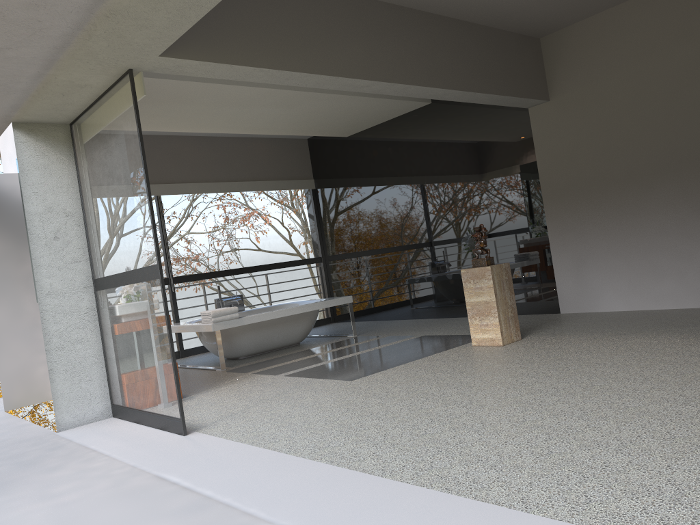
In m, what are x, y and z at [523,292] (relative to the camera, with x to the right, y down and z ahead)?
(2.02, 0.42, 7.06)

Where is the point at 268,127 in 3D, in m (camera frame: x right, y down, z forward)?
(-1.05, -1.65, 7.76)

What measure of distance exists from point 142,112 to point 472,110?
3787mm

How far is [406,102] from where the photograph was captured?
297 inches

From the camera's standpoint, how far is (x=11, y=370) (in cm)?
589

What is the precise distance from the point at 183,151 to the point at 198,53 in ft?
15.4

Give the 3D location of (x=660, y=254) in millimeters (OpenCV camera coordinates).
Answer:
(3001, -17, 5867)

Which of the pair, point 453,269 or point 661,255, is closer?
point 661,255

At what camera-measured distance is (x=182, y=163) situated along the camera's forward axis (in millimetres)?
8328

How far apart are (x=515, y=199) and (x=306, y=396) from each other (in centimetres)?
381

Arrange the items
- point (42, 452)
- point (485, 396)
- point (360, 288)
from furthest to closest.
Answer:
point (360, 288) > point (42, 452) > point (485, 396)

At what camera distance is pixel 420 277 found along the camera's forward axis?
8.26 metres

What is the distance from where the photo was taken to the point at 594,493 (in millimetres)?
2069

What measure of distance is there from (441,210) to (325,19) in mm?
3753

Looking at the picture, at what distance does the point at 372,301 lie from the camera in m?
9.02

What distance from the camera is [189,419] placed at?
13.8 ft

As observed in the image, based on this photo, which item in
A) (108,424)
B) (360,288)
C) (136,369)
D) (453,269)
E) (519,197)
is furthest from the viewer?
(360,288)

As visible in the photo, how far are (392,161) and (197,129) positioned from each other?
2669 millimetres

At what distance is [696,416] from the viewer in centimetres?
268

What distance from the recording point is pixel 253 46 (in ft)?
13.5

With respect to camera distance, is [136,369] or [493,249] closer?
[136,369]

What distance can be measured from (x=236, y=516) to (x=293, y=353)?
14.8 ft

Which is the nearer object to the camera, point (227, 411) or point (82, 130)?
point (227, 411)
